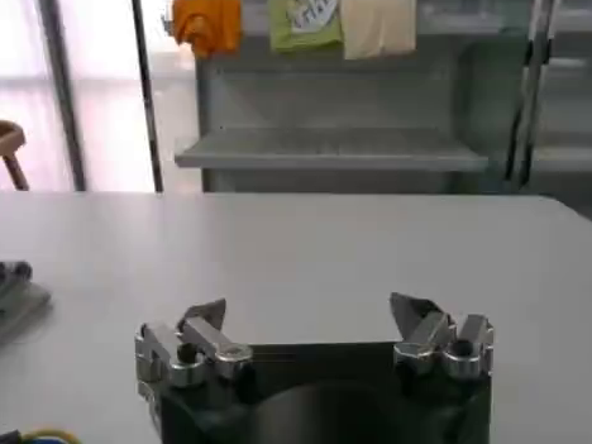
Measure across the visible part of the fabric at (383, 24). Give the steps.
Actual size ~ 19.1 cm
Edges: (341, 27), (416, 22)
Size in the image = sqrt((416 - 341)**2 + (27 - 22)**2) = 75 px
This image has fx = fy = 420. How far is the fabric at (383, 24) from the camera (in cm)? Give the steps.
Distance from the camera = focal length * actual size / size in the image = 420 * 19.1 / 75 = 107.0 cm
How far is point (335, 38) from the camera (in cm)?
107.7
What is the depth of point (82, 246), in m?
0.504
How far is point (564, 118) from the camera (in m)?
1.478
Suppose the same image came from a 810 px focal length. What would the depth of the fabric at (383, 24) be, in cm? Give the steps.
Distance from the camera = focal length * actual size / size in the image = 810 * 19.1 / 75 = 206.3 cm
